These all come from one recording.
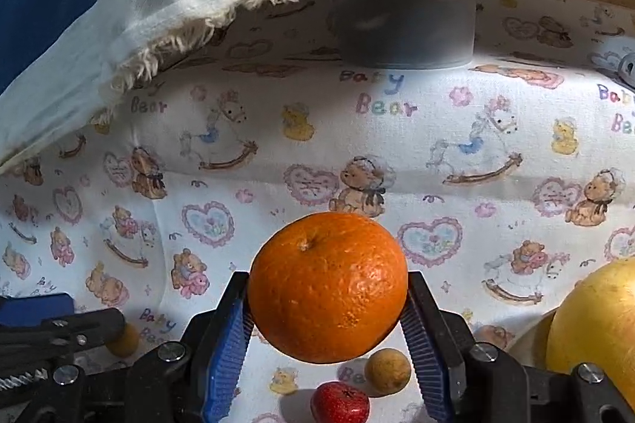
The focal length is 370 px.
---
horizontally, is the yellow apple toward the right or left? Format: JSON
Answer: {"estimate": "right"}
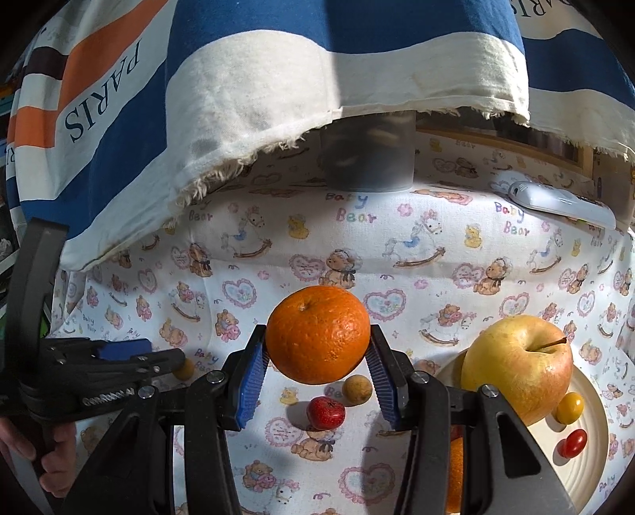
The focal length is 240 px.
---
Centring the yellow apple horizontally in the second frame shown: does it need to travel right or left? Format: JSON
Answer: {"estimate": "left"}
